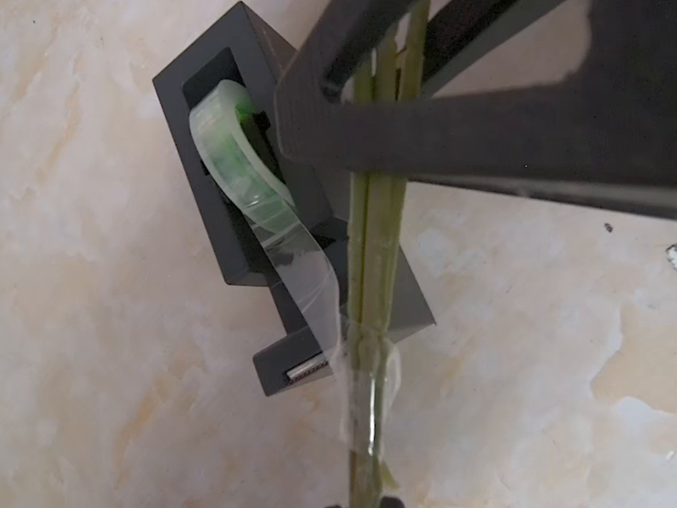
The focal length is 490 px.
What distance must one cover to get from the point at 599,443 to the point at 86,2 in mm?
316

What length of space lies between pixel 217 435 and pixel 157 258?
8.4 centimetres

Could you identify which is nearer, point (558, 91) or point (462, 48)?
point (558, 91)

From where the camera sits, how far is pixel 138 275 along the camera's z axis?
248mm

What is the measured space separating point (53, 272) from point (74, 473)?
101 mm

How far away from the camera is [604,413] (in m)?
0.158

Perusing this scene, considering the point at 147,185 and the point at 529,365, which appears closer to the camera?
the point at 529,365

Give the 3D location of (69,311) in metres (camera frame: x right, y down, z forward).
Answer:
(-0.144, 0.029, 0.267)

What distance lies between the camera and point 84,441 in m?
0.256

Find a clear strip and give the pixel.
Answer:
(367, 381)

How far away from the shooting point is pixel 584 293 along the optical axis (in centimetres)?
16.3

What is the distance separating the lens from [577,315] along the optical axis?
16.4 centimetres

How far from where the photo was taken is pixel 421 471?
18.2 centimetres

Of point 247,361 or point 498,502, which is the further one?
point 247,361

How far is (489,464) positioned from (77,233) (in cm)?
23.0

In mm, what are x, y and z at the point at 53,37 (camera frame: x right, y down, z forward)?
(-163, -116, 287)

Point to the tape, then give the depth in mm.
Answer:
(244, 159), 141 mm

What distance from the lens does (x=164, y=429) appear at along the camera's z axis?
0.234m

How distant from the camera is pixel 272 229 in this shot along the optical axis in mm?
149
